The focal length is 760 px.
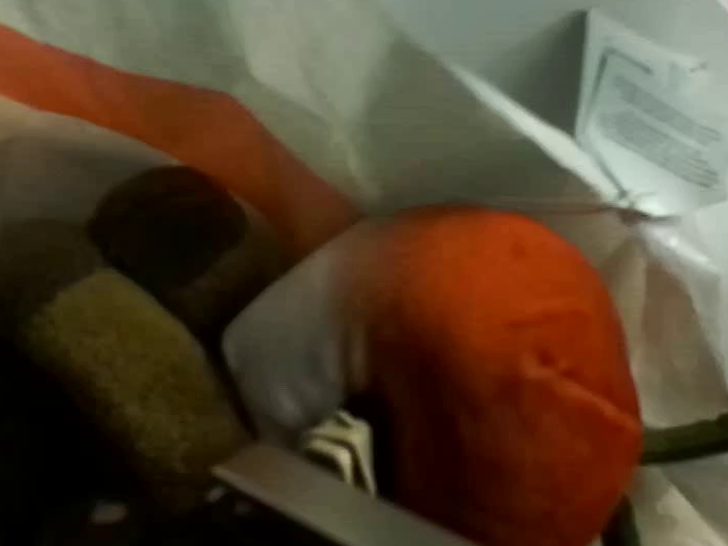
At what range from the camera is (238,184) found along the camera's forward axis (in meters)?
0.166

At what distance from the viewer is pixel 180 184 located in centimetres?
16.1

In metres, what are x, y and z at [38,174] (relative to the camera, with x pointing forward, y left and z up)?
(0.163, 0.066, 0.020)

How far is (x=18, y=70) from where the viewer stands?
0.521ft

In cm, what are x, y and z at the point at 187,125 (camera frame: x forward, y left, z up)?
(16.2, 3.6, 3.0)

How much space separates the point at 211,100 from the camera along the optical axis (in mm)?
160

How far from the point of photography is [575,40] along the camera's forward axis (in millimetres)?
168

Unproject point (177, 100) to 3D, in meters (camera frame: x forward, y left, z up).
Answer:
(0.161, 0.038, 0.035)

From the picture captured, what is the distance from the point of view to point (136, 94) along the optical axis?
0.161 m

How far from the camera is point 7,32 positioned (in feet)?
0.512

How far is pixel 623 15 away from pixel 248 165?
0.290 ft

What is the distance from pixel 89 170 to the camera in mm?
164

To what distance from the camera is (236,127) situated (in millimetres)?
162
